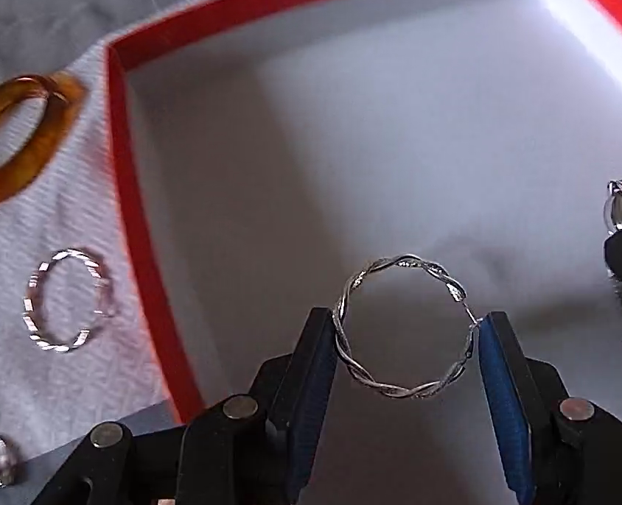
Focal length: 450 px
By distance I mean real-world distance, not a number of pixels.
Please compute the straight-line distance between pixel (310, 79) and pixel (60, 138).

Roughly 12 centimetres

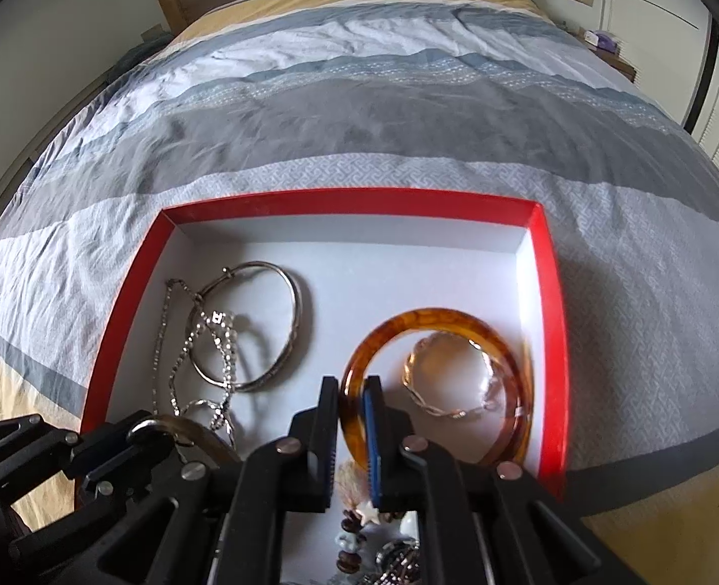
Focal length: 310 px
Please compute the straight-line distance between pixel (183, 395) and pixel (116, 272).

Roughly 13 centimetres

